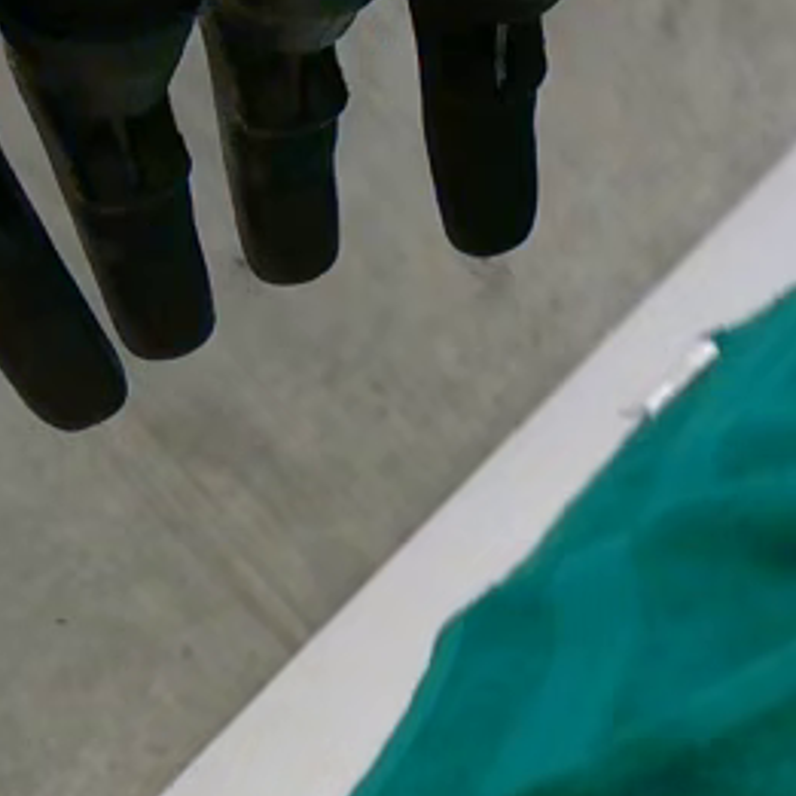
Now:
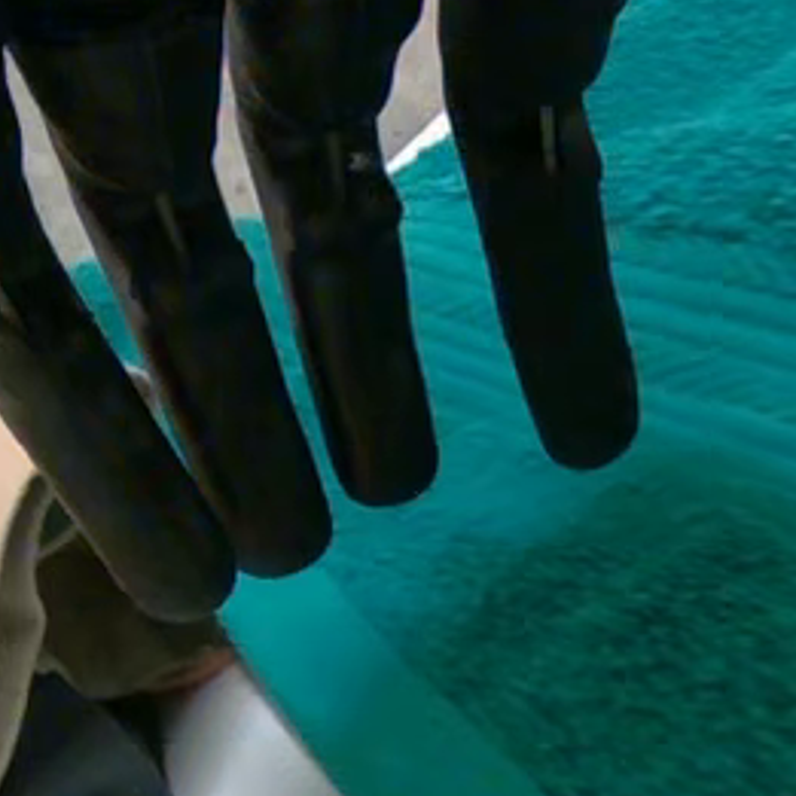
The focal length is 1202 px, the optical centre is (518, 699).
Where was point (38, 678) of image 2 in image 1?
out of view
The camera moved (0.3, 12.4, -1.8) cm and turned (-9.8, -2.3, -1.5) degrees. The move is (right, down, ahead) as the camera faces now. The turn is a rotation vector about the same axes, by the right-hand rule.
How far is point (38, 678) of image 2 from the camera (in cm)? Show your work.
Same point in image 1: out of view, so can't triangulate
Depth by eye ≈ 19.3 cm
